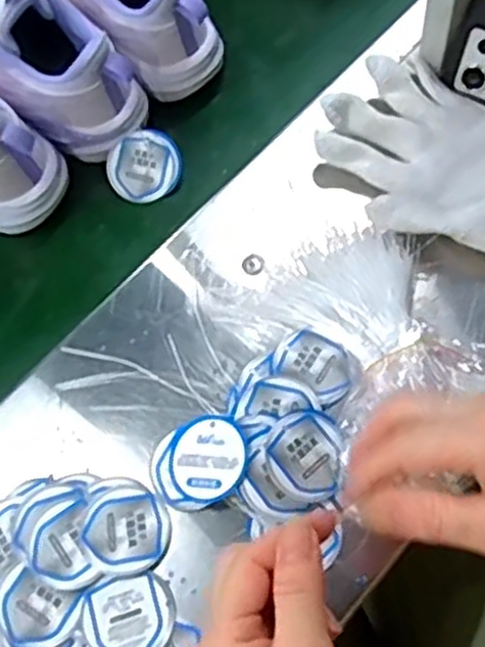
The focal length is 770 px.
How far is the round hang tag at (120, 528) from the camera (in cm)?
42.8
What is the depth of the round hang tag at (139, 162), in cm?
55.2
